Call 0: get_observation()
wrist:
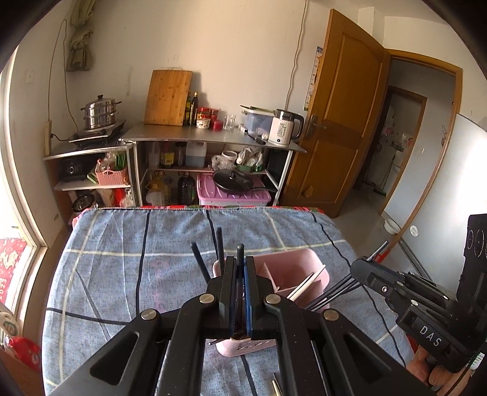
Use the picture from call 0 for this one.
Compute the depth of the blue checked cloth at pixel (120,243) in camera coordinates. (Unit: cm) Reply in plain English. The blue checked cloth at pixel (120,243) sits about 35.9 cm away.
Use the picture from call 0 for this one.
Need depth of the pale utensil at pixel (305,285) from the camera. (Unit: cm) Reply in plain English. It's roughly 20.3 cm from the lens.
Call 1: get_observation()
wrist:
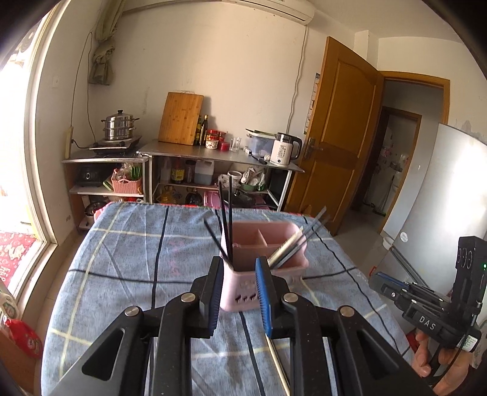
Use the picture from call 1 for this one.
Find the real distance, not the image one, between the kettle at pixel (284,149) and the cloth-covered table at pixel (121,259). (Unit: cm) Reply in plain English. About 120.8 cm.
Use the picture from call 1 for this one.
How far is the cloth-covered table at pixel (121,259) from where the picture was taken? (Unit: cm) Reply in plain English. Roughly 35.1 cm from the viewpoint.
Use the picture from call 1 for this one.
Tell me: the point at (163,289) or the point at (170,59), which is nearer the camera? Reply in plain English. The point at (163,289) is in front.
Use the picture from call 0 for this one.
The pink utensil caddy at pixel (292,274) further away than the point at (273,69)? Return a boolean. False
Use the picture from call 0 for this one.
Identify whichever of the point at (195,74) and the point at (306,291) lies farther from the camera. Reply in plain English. The point at (195,74) is further away.
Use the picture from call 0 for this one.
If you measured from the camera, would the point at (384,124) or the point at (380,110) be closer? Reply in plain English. the point at (380,110)
